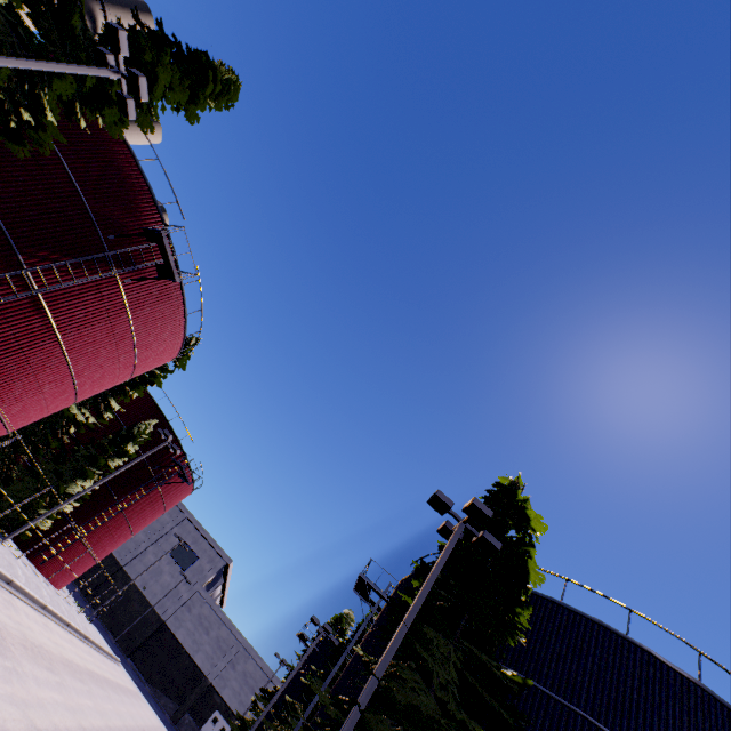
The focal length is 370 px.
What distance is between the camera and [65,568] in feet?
94.5

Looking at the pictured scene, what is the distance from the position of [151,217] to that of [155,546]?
55706 millimetres

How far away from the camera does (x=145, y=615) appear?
165 ft

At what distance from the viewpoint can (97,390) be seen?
849 inches

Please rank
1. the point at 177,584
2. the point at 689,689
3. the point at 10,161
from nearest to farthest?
the point at 689,689 < the point at 10,161 < the point at 177,584

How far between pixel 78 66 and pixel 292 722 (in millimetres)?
30312

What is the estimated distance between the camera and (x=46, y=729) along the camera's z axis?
9492mm

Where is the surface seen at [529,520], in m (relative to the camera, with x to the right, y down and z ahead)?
(6.05, 5.71, 13.48)

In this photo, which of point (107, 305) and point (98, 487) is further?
point (98, 487)

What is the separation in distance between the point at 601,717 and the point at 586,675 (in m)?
1.02

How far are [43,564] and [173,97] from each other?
3264 cm

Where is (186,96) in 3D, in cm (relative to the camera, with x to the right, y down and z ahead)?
(-765, -1152, 1565)

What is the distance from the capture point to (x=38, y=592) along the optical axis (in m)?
22.3

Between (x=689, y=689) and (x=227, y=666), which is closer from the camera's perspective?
(x=689, y=689)

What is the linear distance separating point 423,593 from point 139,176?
21.3 metres

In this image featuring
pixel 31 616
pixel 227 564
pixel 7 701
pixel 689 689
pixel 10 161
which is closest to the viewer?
pixel 7 701

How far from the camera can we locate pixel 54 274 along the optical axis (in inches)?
615

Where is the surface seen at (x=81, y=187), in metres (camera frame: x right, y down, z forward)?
(-12.43, -7.78, 16.00)

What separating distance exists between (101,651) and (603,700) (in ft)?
119

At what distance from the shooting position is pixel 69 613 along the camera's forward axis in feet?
91.1

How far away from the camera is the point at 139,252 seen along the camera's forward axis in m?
18.0

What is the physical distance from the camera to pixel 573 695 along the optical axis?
11359mm

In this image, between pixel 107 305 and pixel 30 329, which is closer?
pixel 30 329
